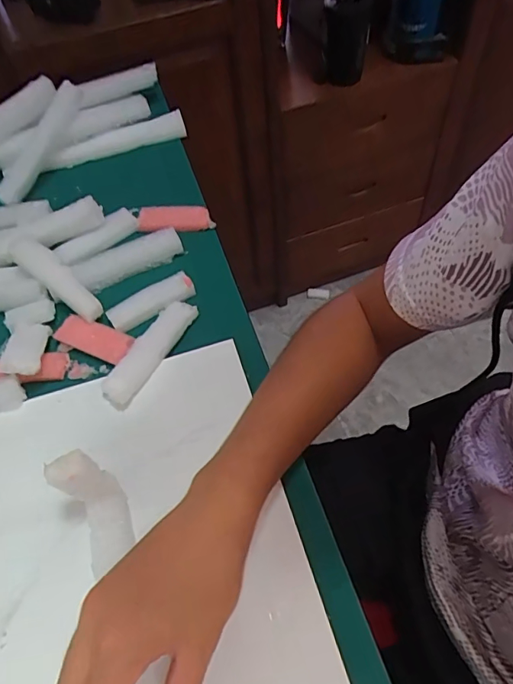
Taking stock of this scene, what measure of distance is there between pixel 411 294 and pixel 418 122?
0.87m

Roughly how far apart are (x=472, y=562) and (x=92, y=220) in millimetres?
479

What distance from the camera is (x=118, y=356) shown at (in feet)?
1.50

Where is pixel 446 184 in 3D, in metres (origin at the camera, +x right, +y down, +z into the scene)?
(0.455, -0.378, 1.177)

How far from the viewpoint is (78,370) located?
1.475 ft

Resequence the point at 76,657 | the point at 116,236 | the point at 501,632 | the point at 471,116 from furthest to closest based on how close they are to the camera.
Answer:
the point at 471,116 → the point at 116,236 → the point at 501,632 → the point at 76,657

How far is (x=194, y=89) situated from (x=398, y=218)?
701 mm

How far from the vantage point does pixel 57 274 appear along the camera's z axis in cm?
47.9

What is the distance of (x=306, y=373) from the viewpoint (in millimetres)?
369

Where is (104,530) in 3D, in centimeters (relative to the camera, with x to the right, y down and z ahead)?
(-10.9, 13.6, 35.2)

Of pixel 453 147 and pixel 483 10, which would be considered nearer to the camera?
pixel 483 10

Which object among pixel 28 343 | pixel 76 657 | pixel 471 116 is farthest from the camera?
pixel 471 116

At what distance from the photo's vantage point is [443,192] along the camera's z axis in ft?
3.92

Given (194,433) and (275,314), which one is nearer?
(194,433)

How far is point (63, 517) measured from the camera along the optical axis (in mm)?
373

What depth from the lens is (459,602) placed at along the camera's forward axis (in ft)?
1.37

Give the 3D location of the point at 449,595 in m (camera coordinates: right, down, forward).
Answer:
(0.167, 0.219, 0.425)

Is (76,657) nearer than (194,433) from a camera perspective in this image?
Yes

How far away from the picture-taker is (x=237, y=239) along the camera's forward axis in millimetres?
1045

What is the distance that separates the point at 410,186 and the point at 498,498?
3.309 feet

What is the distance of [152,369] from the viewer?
43.9cm

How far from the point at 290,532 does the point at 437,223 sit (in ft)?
0.79
